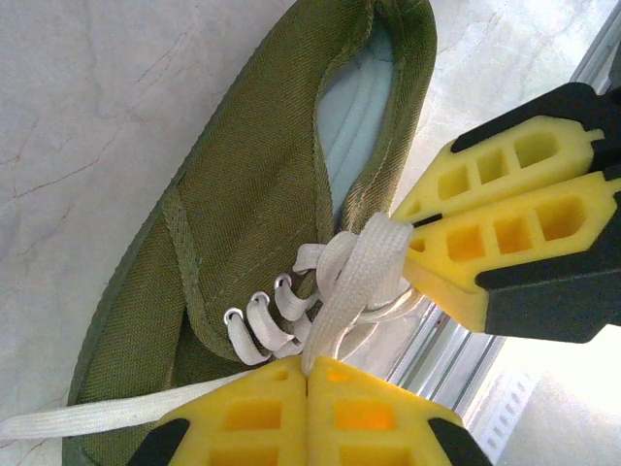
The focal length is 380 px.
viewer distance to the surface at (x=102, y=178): 6 in
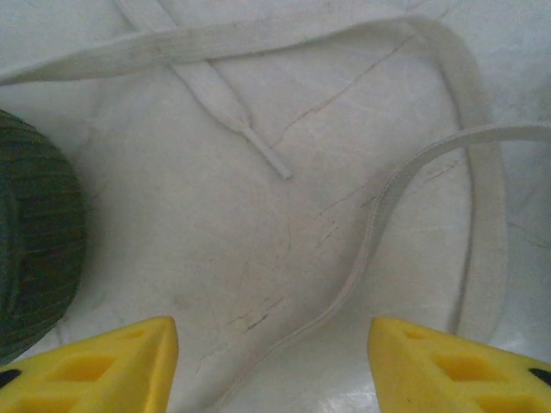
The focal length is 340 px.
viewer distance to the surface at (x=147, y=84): 4 in
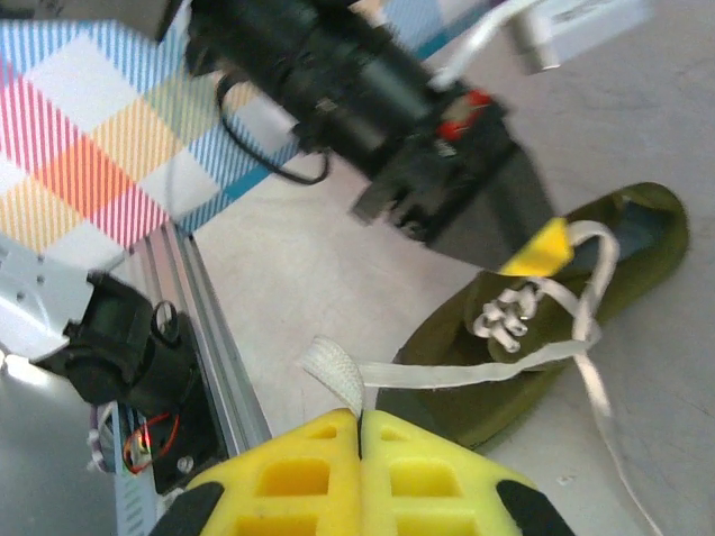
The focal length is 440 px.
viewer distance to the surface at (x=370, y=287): 17 in
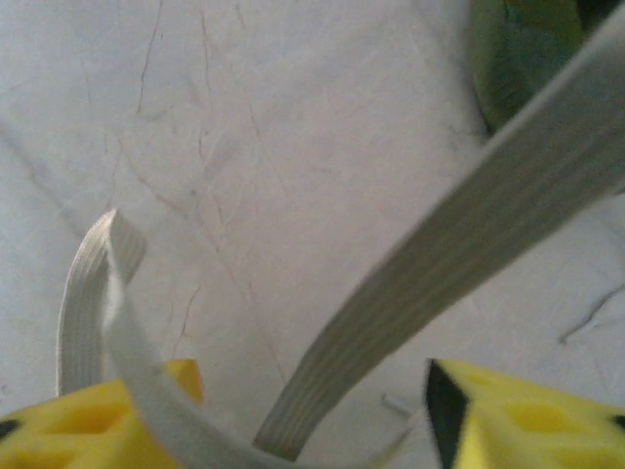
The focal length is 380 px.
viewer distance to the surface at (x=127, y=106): 6 in
